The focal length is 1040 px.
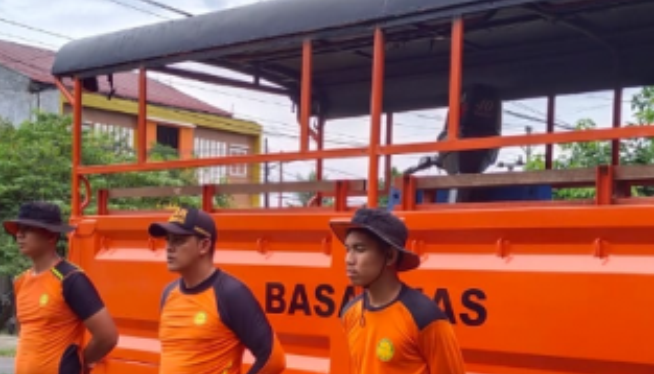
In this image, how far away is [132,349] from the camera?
18.9 feet

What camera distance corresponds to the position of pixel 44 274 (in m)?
4.72

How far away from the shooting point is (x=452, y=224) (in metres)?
4.62

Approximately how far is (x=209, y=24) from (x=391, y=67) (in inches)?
57.7

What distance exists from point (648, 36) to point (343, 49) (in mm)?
1576

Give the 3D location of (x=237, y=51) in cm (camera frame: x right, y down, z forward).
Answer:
(-47, -70, 545)

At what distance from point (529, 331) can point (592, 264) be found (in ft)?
1.19

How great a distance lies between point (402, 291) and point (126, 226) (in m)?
2.64

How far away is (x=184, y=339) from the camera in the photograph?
417 centimetres

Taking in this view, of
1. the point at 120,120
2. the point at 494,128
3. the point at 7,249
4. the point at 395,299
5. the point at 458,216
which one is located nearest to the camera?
the point at 395,299

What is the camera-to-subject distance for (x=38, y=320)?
4647 mm

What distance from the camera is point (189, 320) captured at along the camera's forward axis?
418cm

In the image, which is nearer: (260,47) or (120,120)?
(260,47)

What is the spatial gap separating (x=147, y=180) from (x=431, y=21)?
8.17m

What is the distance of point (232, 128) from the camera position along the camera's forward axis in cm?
2454

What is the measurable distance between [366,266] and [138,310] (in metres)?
2.46

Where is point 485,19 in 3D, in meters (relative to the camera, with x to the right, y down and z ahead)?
(0.74, -0.79, 5.18)

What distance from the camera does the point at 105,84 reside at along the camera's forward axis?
6600 mm

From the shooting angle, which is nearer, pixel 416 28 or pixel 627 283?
pixel 627 283

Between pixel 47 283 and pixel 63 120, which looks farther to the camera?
pixel 63 120

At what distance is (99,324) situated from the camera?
182 inches

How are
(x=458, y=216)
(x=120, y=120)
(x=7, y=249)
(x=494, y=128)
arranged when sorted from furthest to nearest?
(x=120, y=120)
(x=7, y=249)
(x=494, y=128)
(x=458, y=216)

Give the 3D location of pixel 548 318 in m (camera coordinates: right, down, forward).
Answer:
(0.87, 0.53, 4.26)
